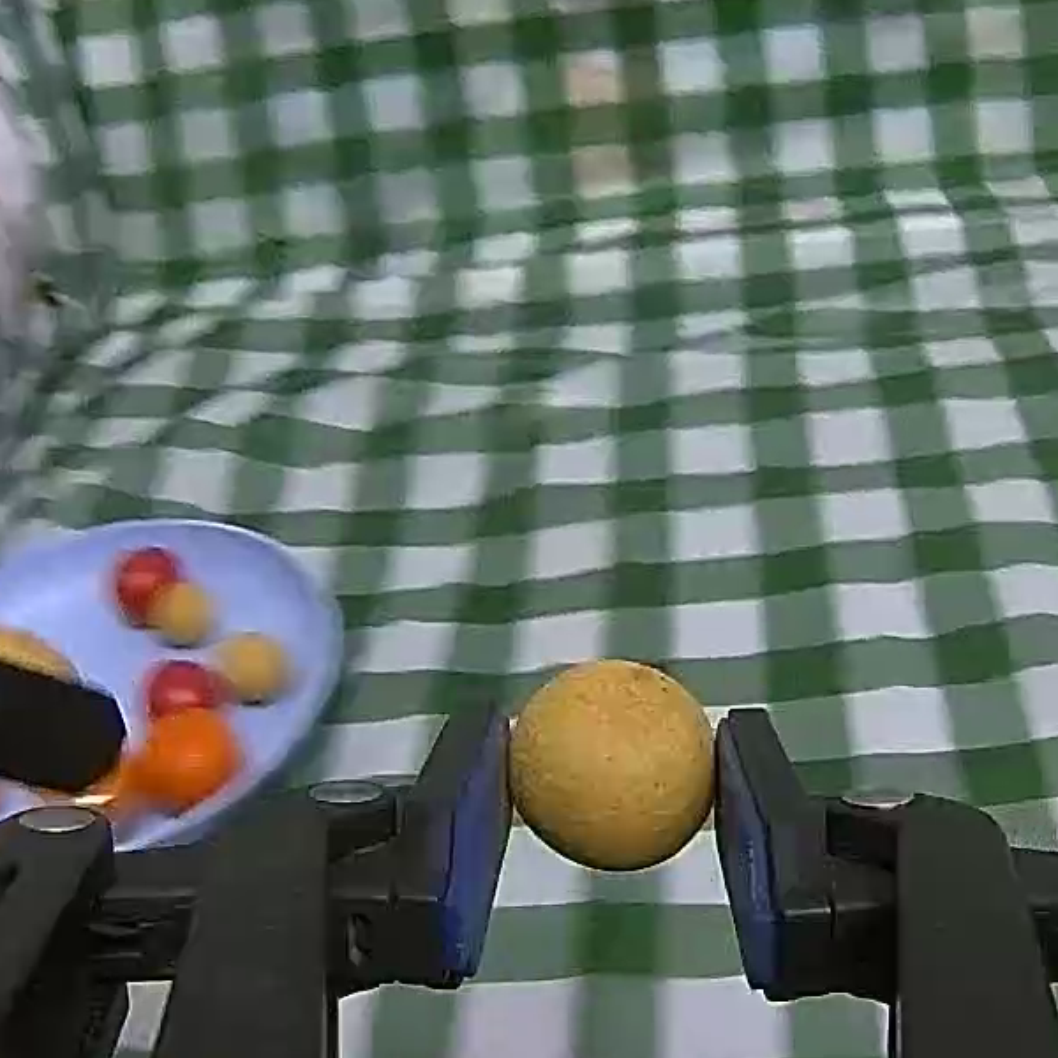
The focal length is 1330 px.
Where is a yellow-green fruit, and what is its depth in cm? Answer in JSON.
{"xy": [610, 745], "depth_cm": 13.1}
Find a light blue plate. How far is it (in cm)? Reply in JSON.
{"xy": [53, 586], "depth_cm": 52.0}
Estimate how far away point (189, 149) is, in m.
0.78
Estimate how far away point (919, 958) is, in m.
0.07
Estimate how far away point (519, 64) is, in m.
0.76
